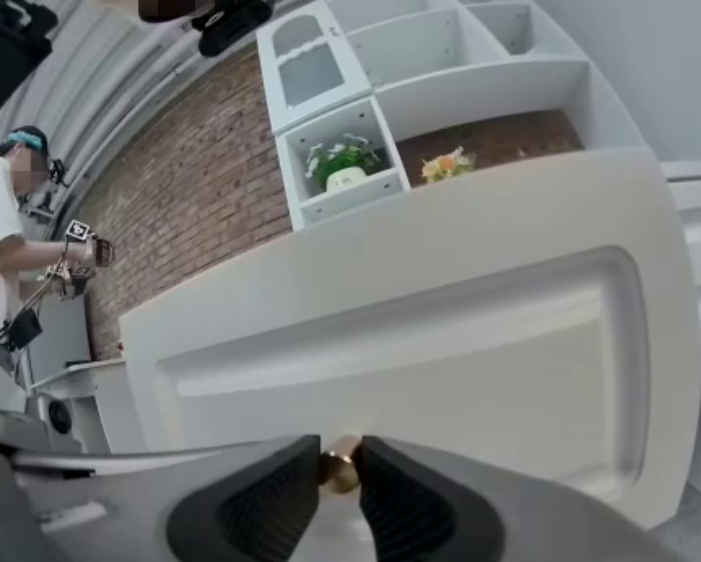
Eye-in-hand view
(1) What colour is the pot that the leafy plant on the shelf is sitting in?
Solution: The pot is white.
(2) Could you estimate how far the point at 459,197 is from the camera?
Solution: It's about 0.104 metres away.
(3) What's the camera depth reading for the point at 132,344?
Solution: The point at 132,344 sits about 0.135 metres away.
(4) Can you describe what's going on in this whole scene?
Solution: A gripper with dark, textured fingers is holding a gold-toned knob in front of a large white panel with a recessed centre. Behind the panel are white shelves with flowers and a glass-paned door, set against a brick wall. At the left, a person in a white shirt and dark cap is wearing some equipment on their hands.
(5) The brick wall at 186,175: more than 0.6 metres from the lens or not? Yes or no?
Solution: Yes.
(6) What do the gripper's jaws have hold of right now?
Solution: They are closed around a small, shiny brass-coloured knob.
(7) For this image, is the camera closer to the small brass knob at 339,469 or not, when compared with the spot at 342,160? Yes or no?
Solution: Yes.
